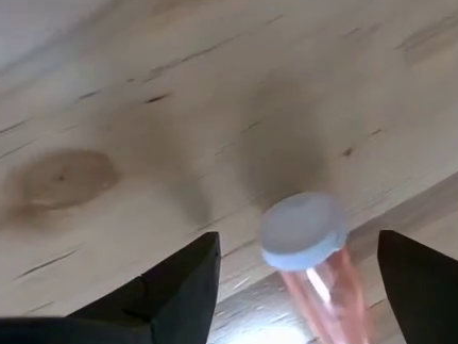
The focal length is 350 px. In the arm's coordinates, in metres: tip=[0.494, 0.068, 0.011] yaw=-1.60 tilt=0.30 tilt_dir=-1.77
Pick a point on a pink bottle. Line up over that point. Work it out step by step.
Pink bottle: at (321, 280)
Spot straight below the gripper: (305, 243)
Gap right in the picture: about 0.006 m
Gap up in the picture: about -0.015 m
Picture right, in the arm's axes = (cos(yaw), sin(yaw)) = (cos(-1.60), sin(-1.60)) = (-0.029, -1.000)
Picture up, in the arm's axes = (-sin(yaw), cos(yaw)) = (1.000, -0.029)
Move = gap right * picture right + gap up * picture up = 0.006 * (-0.029, -1.000) + (-0.015) * (1.000, -0.029) = (-0.015, -0.006) m
Target = tip + move = (0.494, 0.068) + (-0.015, -0.006) = (0.479, 0.062) m
Length of the move = sqrt((-0.015)^2 + (-0.006)^2) = 0.016 m
Lined up before moving (within 0.02 m)? 0.016 < 0.02, so yes
